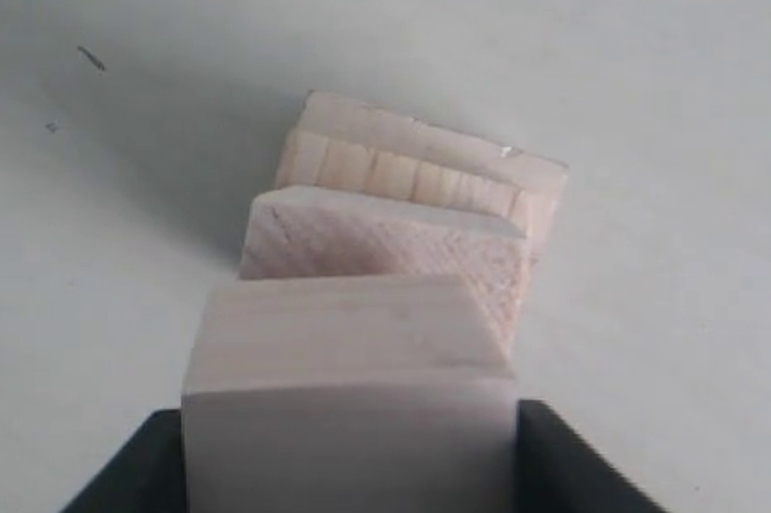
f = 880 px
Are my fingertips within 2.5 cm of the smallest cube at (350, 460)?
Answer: Yep.
